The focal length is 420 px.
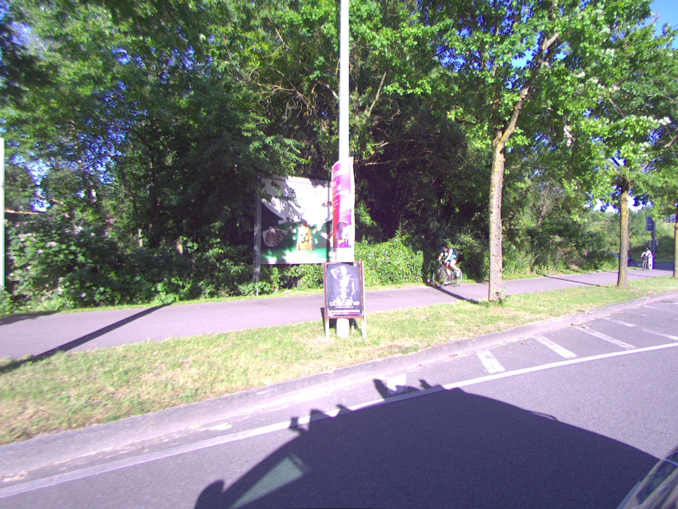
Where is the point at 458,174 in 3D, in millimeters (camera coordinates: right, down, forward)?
(5106, -3270, 17995)

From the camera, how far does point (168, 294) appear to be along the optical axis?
36.4ft

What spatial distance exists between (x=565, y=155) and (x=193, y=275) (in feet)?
40.8

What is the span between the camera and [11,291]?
31.9 ft

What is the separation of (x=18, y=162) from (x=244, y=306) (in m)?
9.69

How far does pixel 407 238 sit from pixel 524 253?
827 centimetres

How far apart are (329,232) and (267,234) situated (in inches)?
101

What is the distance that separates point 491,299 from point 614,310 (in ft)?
11.9

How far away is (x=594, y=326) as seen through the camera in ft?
28.0

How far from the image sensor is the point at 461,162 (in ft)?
56.2

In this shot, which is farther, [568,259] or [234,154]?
[568,259]

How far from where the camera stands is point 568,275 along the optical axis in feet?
71.8

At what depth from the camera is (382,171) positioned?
18910 mm

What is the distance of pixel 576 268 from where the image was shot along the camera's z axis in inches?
1025

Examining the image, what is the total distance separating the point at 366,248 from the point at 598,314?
876 cm

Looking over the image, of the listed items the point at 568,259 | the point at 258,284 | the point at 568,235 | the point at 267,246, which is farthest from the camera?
the point at 568,235

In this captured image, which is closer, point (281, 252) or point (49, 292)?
point (49, 292)

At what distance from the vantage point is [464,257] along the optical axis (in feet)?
62.6

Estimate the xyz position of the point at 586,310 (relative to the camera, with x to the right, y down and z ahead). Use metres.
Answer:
(5.85, 1.27, 9.99)

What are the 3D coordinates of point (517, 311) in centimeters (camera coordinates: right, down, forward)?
(395, 122, 935)

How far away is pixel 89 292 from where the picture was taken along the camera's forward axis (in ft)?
31.4

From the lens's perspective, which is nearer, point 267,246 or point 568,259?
point 267,246

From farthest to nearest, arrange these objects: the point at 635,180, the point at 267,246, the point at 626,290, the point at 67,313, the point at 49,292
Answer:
the point at 635,180 → the point at 626,290 → the point at 267,246 → the point at 49,292 → the point at 67,313
